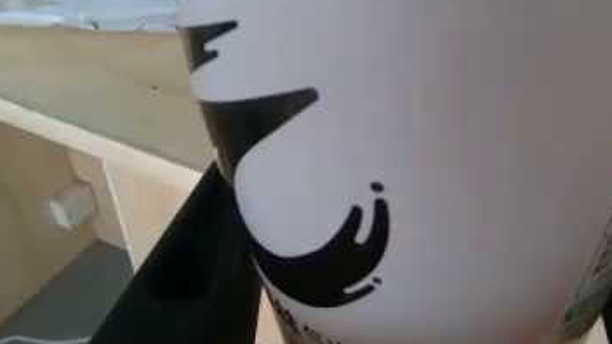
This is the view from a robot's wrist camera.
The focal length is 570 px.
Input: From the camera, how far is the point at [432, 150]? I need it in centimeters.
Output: 6.2 centimeters
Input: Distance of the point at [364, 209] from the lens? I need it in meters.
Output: 0.068 meters
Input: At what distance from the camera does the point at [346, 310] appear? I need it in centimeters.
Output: 7.8 centimeters
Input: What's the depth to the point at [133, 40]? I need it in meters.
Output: 0.431 meters
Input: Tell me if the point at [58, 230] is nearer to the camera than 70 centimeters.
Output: no
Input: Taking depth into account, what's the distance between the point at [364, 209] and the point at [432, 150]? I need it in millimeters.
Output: 12 millimeters
